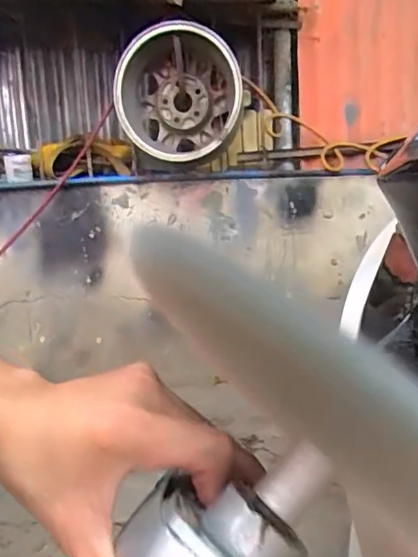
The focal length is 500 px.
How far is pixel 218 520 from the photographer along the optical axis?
0.629ft

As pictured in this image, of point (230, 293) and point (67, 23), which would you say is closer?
point (230, 293)

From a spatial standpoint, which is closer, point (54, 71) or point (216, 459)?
point (216, 459)

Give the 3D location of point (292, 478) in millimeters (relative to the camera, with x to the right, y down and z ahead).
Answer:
(34, 83, 196)

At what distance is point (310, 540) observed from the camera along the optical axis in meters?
0.868

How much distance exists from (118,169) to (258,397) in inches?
58.00

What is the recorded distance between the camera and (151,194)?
150.7 centimetres

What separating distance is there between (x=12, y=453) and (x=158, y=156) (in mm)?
1344

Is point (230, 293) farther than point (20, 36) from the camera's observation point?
No

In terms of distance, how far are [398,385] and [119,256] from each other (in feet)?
4.736

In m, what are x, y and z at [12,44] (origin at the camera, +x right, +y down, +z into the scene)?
(-0.578, -0.677, 1.586)

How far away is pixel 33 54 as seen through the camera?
1.604 metres

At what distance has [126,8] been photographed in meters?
1.456

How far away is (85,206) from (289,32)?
0.792 metres

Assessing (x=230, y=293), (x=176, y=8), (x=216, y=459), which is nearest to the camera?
(x=230, y=293)

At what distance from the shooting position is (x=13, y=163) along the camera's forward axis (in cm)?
149.3

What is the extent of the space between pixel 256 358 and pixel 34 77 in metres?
1.686

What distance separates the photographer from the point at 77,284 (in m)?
1.521

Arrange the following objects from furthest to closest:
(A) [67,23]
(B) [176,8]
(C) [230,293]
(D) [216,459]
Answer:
(A) [67,23]
(B) [176,8]
(D) [216,459]
(C) [230,293]

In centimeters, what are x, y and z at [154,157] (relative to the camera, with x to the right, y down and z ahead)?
(-15.6, -34.1, 151.1)

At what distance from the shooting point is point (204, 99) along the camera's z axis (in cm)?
146.7

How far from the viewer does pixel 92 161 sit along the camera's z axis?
1.549 m

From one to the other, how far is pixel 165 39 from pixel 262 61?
321mm
